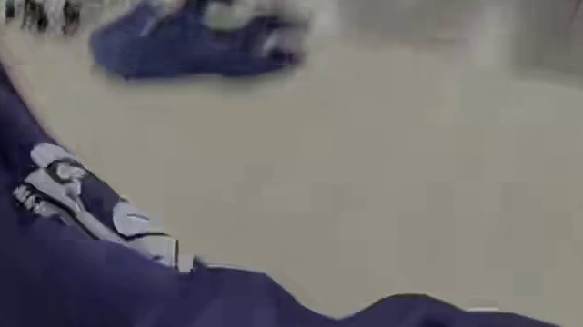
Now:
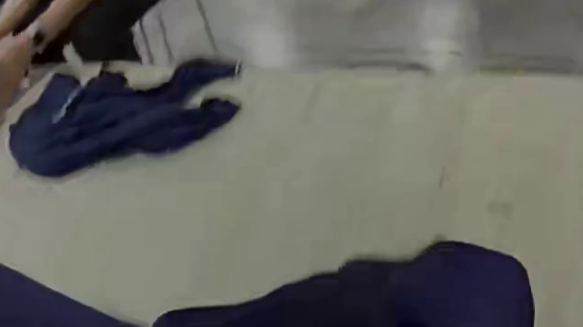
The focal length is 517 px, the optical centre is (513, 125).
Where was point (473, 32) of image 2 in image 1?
[521, 42]
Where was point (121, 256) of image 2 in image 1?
[180, 161]
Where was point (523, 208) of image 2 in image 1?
[531, 190]
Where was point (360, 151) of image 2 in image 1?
[403, 117]
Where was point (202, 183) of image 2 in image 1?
[262, 117]
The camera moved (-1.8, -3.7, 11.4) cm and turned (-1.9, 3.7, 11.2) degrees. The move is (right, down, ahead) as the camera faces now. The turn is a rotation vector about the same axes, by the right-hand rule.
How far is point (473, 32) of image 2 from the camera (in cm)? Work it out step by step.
In image 1: (521, 42)
Lens distortion: small
Corrected for the turn = (521, 42) rotated by (1.9, -3.7, -11.2) degrees = (470, 28)
Disparity in y = 28 - 32 = -4 px, too small to triangulate
Depth ~ 219.5 cm
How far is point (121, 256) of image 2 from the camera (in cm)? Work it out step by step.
In image 1: (180, 161)
Lens distortion: too large to triangulate
Depth ~ 52.7 cm
